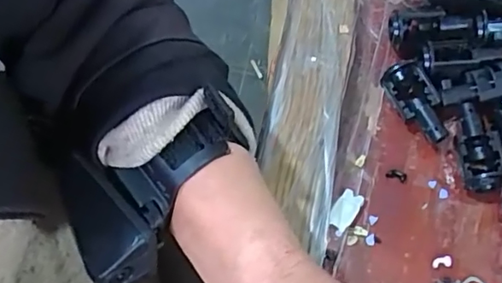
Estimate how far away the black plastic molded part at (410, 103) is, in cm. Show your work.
Edge pixels: (393, 64), (443, 141)
Real span: about 5.6 cm
Apparent span = sqrt((443 - 393)^2 + (141 - 64)^2) = 92 px
Focal length: about 530 px
Depth = focal length * real span / apparent span = 530 * 5.6 / 92 = 32.3 cm
